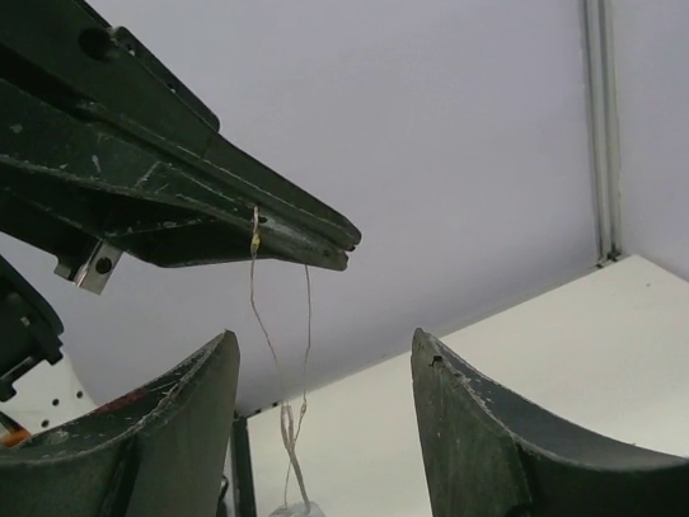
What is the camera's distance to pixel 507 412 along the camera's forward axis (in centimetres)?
8.8

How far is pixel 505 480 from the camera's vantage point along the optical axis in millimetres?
69

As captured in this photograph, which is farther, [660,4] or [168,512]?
[660,4]

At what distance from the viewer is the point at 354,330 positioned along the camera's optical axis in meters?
0.851

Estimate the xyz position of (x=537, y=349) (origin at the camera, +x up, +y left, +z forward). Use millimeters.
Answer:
(-134, -281, 725)

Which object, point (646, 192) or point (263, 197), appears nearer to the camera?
point (263, 197)

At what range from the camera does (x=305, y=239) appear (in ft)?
0.431

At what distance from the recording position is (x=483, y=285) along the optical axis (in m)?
0.877

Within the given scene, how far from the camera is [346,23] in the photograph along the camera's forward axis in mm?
653

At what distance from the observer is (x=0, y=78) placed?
0.113m

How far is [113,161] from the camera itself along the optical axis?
122 mm

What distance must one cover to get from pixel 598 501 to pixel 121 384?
859 millimetres

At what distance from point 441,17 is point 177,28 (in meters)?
0.344

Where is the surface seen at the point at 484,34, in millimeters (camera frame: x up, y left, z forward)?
(311, -195, 702)

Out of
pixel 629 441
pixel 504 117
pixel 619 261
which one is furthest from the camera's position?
pixel 619 261

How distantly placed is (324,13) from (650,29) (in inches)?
16.67

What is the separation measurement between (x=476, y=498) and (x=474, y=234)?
0.777 metres
